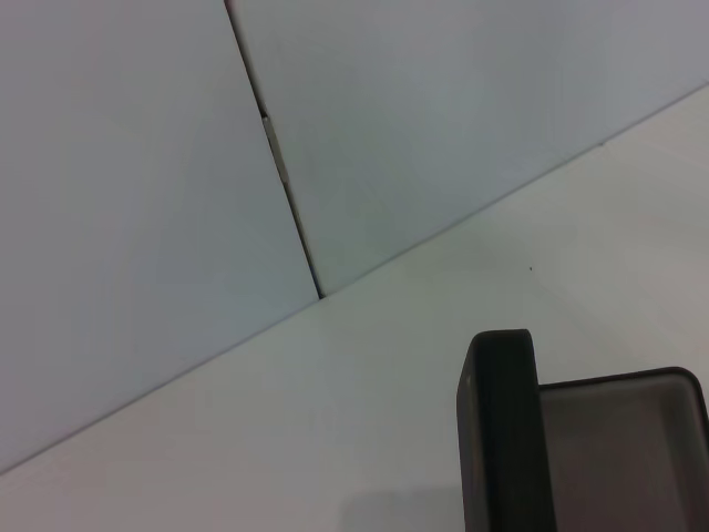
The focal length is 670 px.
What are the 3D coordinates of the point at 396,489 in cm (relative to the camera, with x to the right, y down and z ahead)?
(2.6, 11.8, 36.5)

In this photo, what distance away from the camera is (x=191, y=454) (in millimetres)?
401

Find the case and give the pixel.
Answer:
(501, 444)

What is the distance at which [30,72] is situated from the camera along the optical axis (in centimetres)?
28.3

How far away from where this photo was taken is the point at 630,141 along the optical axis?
0.524 m

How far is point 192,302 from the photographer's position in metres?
0.405

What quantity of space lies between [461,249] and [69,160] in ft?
0.877

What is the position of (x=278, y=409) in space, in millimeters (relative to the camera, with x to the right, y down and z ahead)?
(-42, 86, 412)

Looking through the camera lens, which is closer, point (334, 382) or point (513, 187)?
point (334, 382)

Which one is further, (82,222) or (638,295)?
(638,295)

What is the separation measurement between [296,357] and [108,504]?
5.41 inches

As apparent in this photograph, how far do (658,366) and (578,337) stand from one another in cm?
4.6

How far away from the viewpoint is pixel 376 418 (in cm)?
39.6

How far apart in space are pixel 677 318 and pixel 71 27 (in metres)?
0.360

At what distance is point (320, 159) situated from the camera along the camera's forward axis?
1.270 ft

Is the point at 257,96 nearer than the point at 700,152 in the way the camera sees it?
Yes

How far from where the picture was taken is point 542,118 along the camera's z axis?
47.0cm

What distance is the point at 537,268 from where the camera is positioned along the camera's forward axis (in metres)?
0.453
